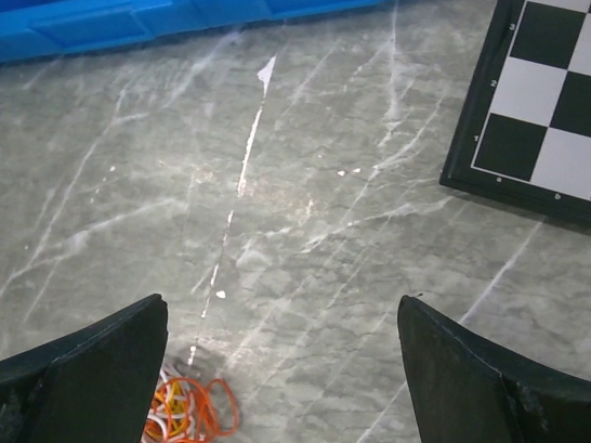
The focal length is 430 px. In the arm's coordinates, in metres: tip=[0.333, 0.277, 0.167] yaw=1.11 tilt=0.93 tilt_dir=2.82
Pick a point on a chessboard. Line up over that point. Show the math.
Chessboard: at (544, 138)
Going straight down, the gripper lands at: (332, 287)
Gap right in the image ≈ 0.132 m
Gap up in the image ≈ 0.092 m
Image right, in the arm's axes = (cos(yaw), sin(yaw)) = (cos(1.11), sin(1.11)) = (0.445, 0.896)
Image up, in the arm's axes = (-sin(yaw), cos(yaw)) = (-0.896, 0.445)
Move = gap right × image right + gap up × image up = 0.132 × (0.445, 0.896) + 0.092 × (-0.896, 0.445) = (-0.024, 0.159) m
Target = tip + move = (0.333, 0.277) + (-0.024, 0.159) = (0.309, 0.436) m
Distance to move = √((-0.024)² + 0.159²) = 0.161 m
Lined up before the move (within 0.02 m)? 0.161 ≥ 0.02, so no
